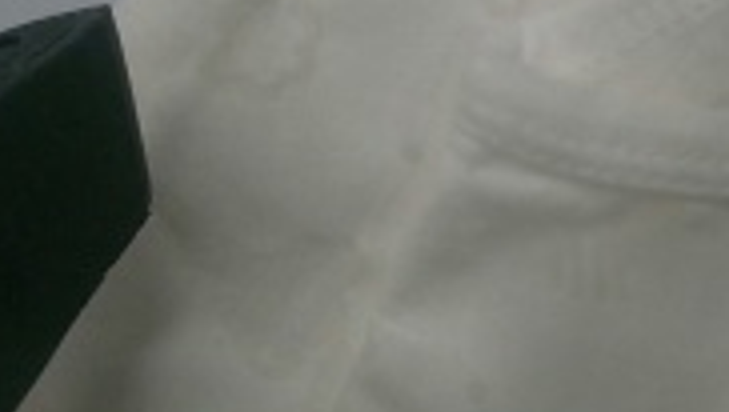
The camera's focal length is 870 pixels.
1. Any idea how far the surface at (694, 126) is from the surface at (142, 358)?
0.080 m
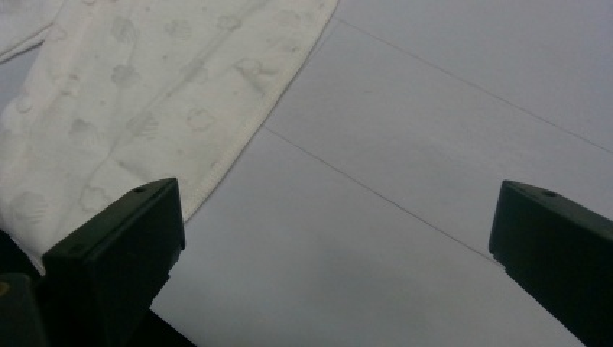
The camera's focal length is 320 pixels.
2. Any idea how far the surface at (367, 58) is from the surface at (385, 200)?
0.091 m
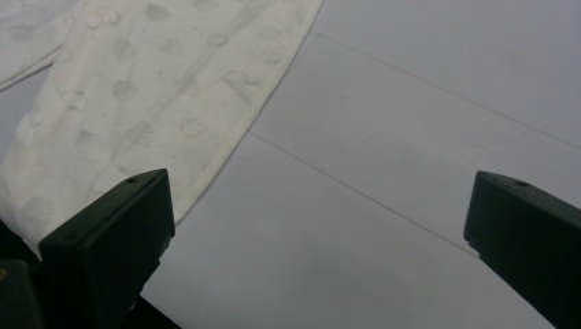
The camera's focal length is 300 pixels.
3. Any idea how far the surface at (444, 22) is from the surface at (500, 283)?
0.177 m
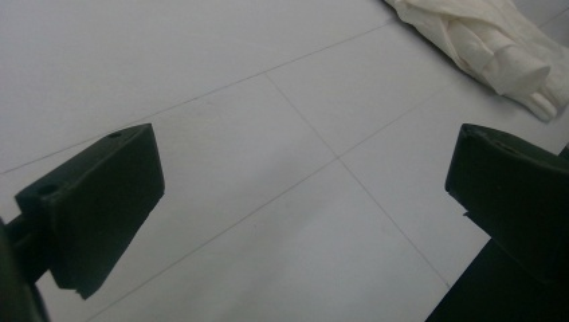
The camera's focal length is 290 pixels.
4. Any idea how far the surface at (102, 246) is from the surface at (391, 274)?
0.160 m
